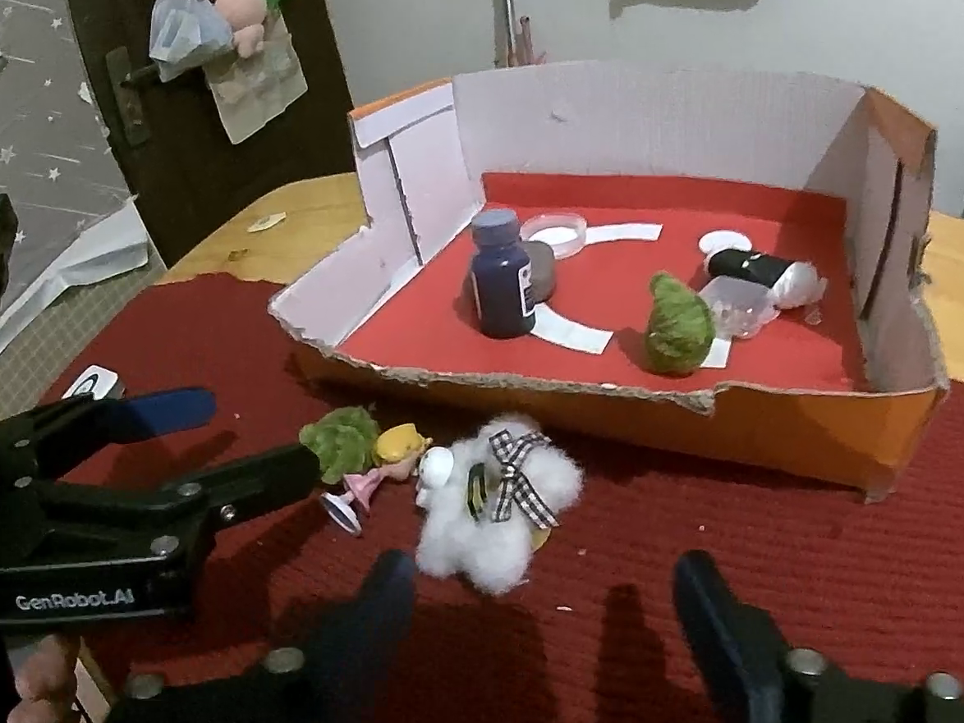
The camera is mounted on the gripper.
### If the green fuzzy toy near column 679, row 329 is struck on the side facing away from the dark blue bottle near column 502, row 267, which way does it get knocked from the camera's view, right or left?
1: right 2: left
2

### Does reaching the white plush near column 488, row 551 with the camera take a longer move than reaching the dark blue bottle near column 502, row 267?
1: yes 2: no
2

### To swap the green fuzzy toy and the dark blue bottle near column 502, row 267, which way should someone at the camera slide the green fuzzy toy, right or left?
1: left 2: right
1

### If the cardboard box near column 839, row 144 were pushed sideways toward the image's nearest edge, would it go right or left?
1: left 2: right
2

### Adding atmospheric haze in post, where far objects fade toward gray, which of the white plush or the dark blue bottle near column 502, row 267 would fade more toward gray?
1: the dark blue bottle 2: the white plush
1

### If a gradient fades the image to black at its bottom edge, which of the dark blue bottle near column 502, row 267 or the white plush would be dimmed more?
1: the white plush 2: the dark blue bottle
1

